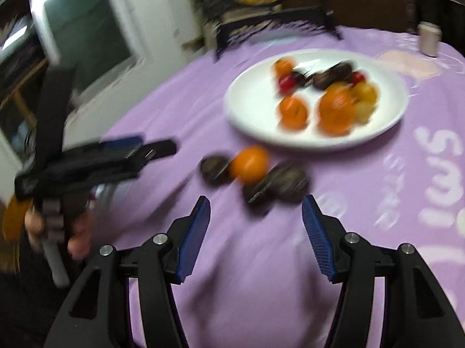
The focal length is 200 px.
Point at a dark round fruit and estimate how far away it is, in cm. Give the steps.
Location: (214, 167)
Edge pixels: (212, 155), (220, 185)
Size in the image = sqrt((220 - 212)**2 + (185 - 155)**2) = 31 px
True size ~ 3.3 cm
Depth = focal length * true size / size in the image = 200 * 3.3 / 31 = 21.3 cm
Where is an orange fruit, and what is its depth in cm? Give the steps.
Location: (250, 166)
Edge pixels: (238, 179), (265, 150)
Size in the image = sqrt((265 - 238)**2 + (179 - 150)**2) = 40 px
True size ~ 3.9 cm
Depth = focal length * true size / size in the image = 200 * 3.9 / 40 = 19.5 cm
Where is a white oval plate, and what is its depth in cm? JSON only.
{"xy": [252, 98], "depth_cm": 30.1}
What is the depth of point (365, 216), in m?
0.145
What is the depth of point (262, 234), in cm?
15.7
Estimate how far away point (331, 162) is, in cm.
19.5
